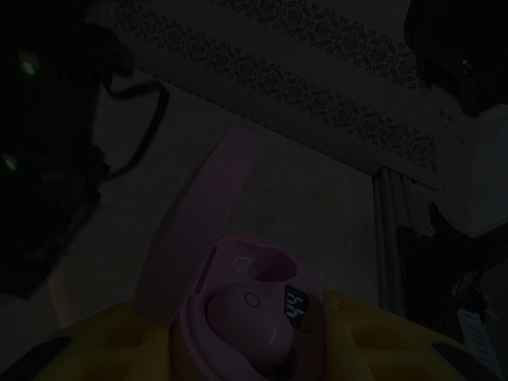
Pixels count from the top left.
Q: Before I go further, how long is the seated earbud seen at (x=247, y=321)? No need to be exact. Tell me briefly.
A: around 2 cm
